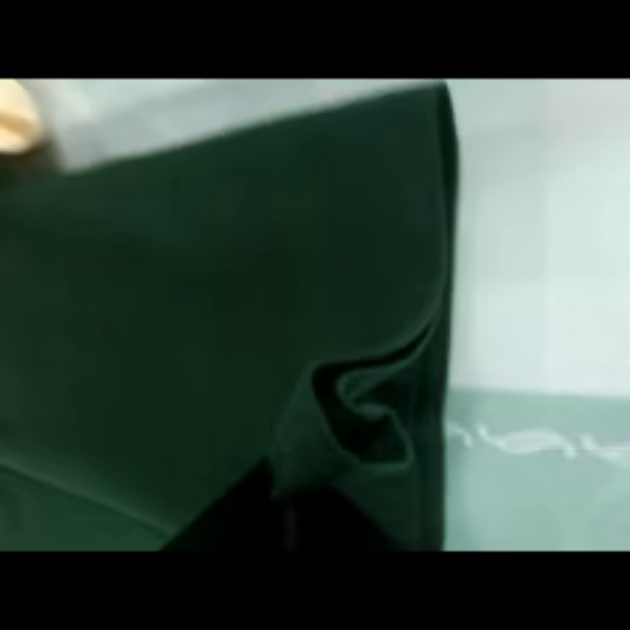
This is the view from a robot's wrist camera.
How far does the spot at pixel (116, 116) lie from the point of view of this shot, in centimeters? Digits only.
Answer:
29.1
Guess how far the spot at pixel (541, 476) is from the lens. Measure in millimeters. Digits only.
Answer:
237
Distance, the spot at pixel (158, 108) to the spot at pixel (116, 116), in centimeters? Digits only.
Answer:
2.5
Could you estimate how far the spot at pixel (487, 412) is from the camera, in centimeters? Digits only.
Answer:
24.0
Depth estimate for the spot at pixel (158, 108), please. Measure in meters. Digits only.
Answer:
0.277
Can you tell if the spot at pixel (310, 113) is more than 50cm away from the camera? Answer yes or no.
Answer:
no
